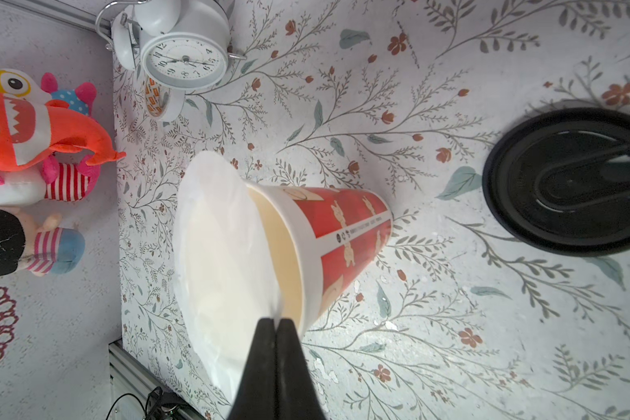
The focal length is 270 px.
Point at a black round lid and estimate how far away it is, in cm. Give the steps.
Location: (576, 174)
Opposite edges: (576, 108), (576, 255)
Apparent size = 255 - 108 = 147 px
Physical size ≈ 9.0 cm
Distance = focal length · physical size / apparent size = 270 · 9.0 / 147 = 16.5 cm
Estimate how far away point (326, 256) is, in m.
0.133
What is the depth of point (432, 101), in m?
0.231
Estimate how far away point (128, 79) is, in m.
0.577
